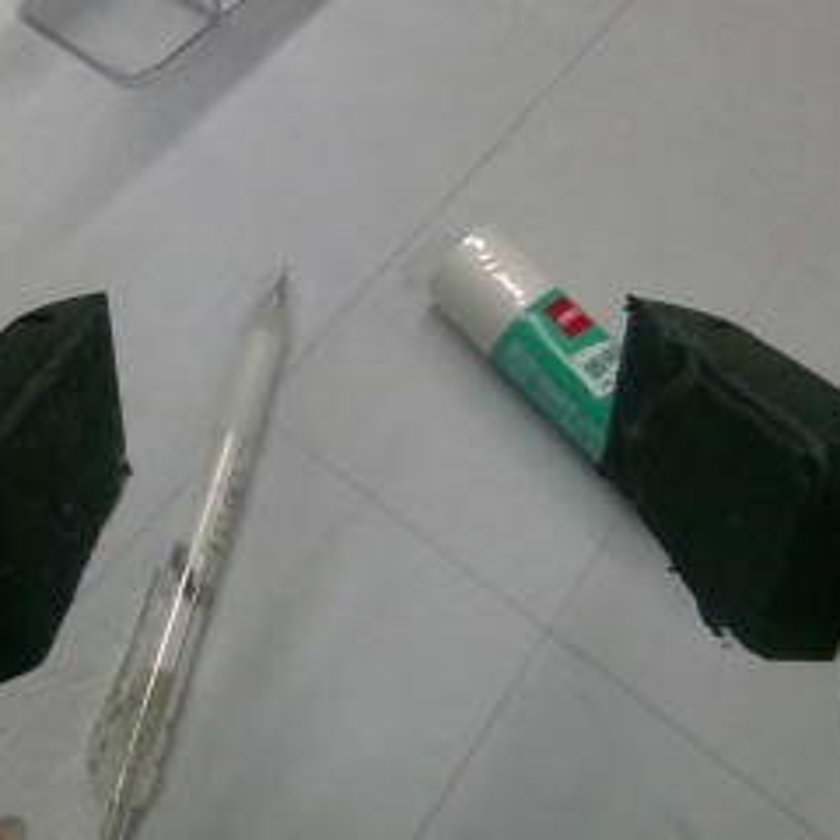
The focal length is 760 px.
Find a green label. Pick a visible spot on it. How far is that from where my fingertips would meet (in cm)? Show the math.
Where the fingertips would meet: at (348, 386), depth ~ 10.8 cm
Green label: at (554, 351), depth ~ 18.7 cm
Ahead = object depth - fingertip depth = 18.7 - 10.8 = 7.9 cm
Right of the fingertips ~ 5.4 cm
Down from the fingertips ~ -1.2 cm
Distance = sqrt(ahead**2 + right**2 + down**2) = sqrt(7.9**2 + 5.4**2 + (-1.2)**2) = 9.6 cm
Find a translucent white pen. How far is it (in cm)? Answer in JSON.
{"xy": [131, 733], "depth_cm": 17.0}
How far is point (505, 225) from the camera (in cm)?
23.1
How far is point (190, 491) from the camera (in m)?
0.19
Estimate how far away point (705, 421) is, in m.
0.09
